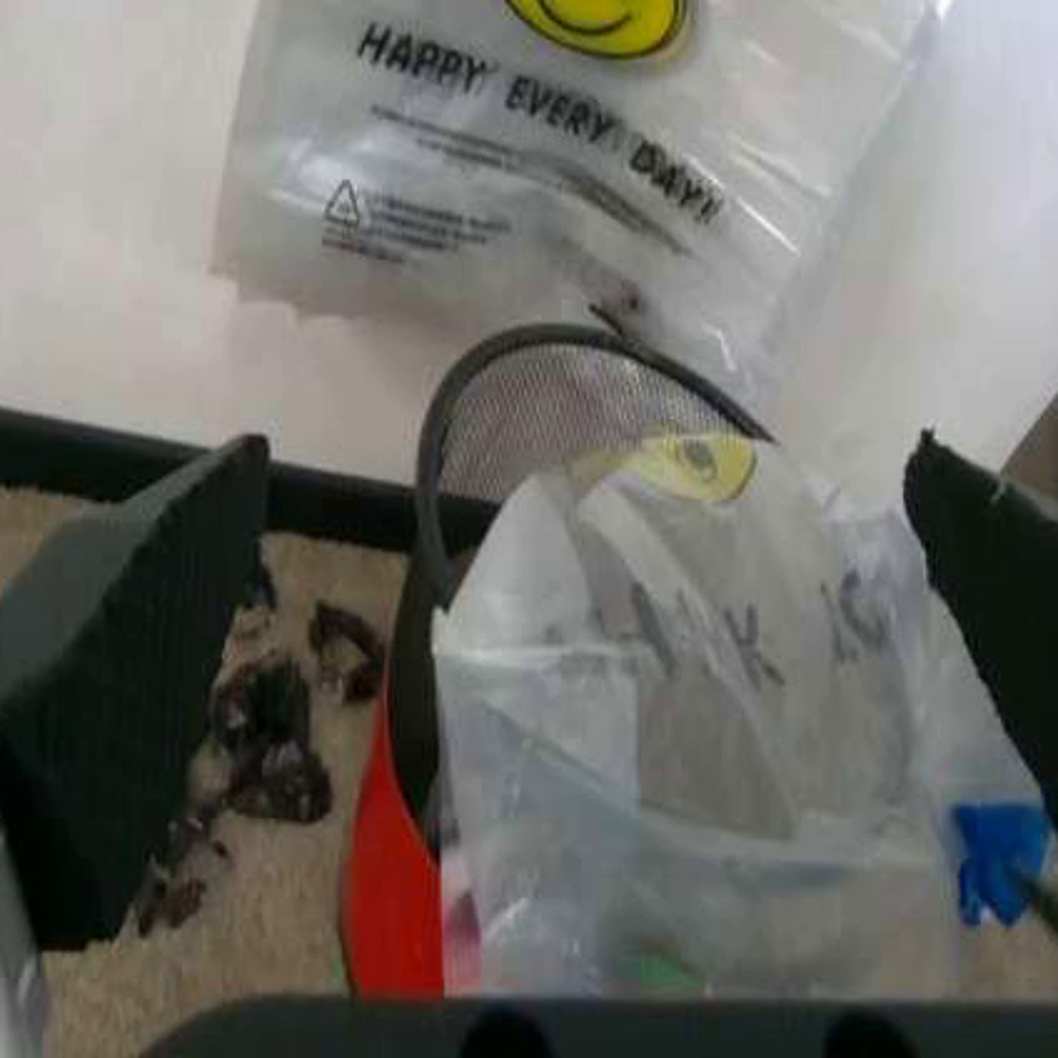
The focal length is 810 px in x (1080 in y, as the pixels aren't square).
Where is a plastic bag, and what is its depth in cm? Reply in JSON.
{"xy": [475, 160], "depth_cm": 43.8}
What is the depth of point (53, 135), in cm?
45.0
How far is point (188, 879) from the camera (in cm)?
46.9
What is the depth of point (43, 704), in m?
0.07
